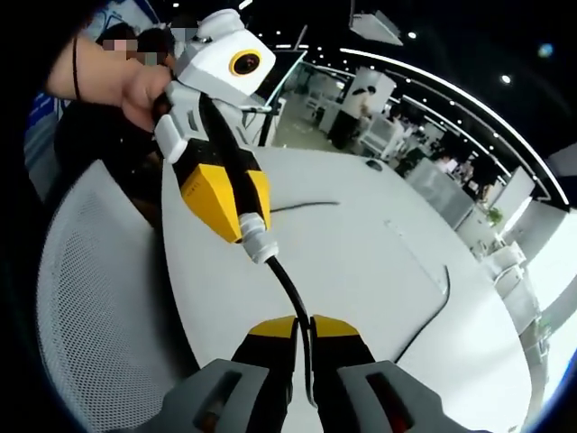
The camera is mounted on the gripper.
The gland at (258, 239) appears at a camera distance of 10.7 centimetres.
From the lens, the spot at pixel (345, 195) is about 59.4 centimetres away.
The z-distance from the camera to the spot at pixel (205, 327) is 21.0 centimetres.
Relative to the camera, the spot at pixel (437, 275) sits at a depth of 46.1 centimetres.
